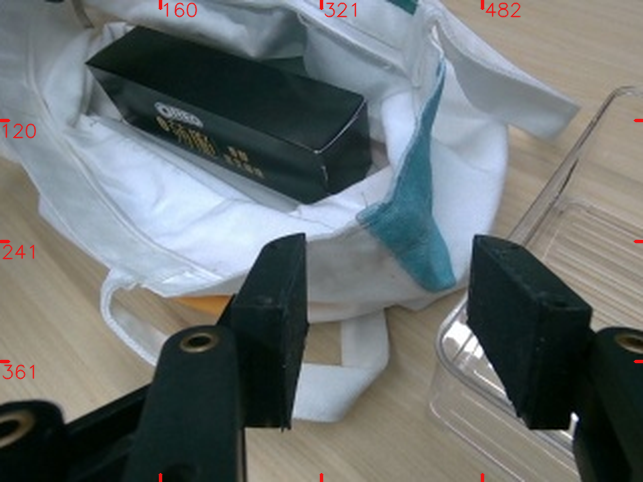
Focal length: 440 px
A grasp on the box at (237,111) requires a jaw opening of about 0.07 m.
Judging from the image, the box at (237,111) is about 0.20 m long.
